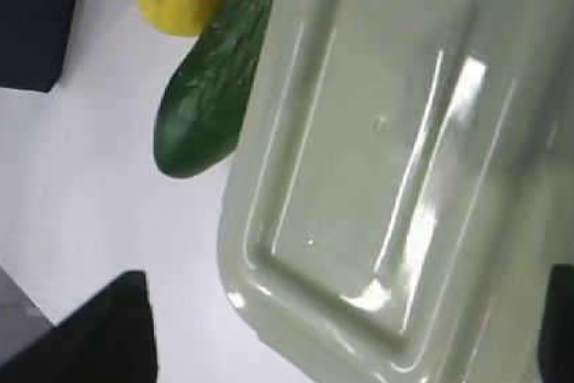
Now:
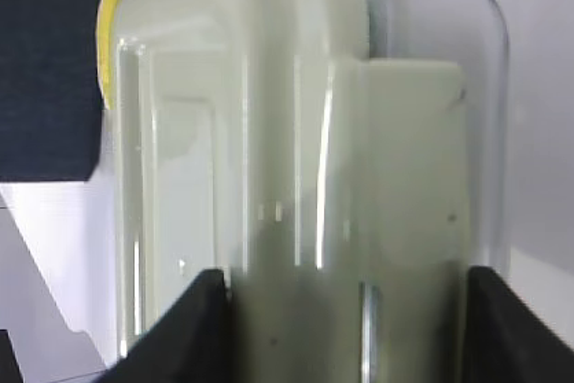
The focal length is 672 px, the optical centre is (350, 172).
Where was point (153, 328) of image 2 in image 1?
on the gripper
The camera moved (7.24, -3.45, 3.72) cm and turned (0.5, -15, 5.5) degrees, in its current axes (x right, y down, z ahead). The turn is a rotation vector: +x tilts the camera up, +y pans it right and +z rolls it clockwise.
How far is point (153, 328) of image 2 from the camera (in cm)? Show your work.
Same point in image 1: it moves with the camera, so can't triangulate
Estimated depth ≈ 9.4 cm
